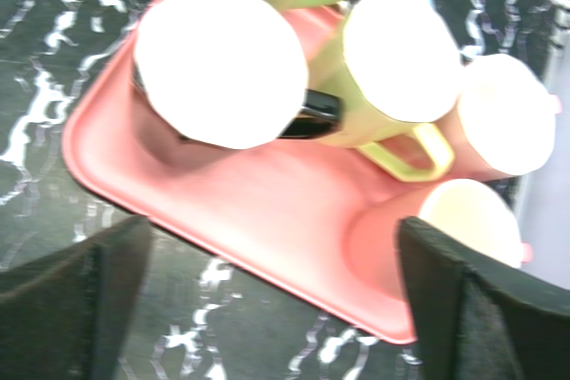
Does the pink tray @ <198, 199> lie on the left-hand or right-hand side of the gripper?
left
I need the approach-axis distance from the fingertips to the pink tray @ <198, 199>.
roughly 0.101 metres
